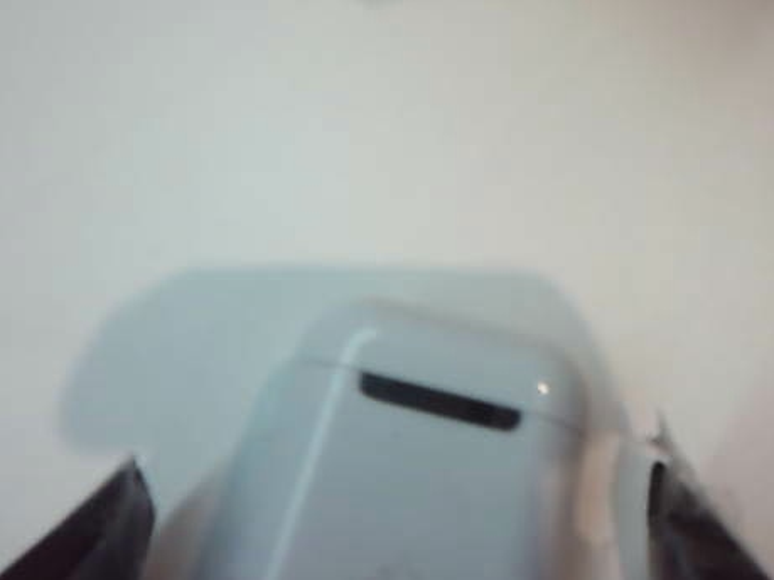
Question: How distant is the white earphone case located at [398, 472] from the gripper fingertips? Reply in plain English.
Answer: The white earphone case located at [398, 472] is located 0.9 centimeters from the end effector's fingertips.

